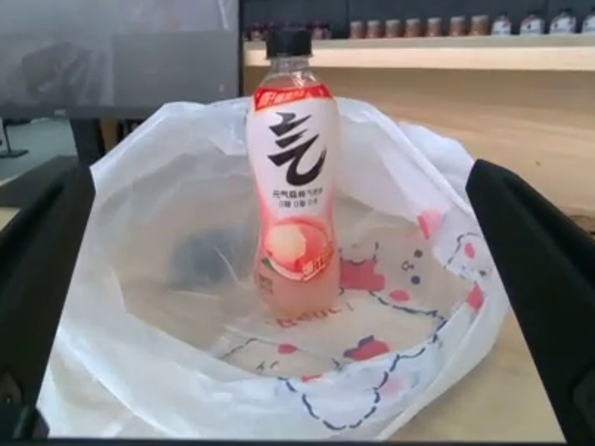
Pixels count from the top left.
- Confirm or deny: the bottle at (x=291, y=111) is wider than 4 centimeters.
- yes
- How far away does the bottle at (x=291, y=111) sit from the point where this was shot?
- 31.0 centimeters
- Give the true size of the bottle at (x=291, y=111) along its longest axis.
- 20.7 centimeters
